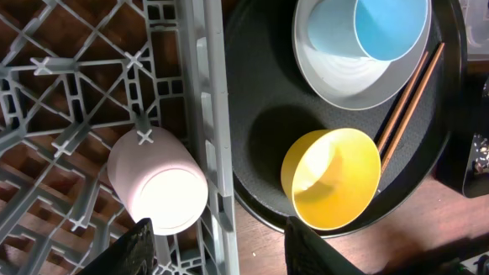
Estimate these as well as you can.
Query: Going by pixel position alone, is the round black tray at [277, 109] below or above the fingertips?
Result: above
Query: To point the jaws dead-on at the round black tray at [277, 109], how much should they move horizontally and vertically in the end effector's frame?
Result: right 6.5 cm; down 4.0 cm
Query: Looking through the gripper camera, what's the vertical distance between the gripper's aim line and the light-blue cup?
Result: up 5.5 cm
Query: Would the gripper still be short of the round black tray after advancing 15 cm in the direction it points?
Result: yep
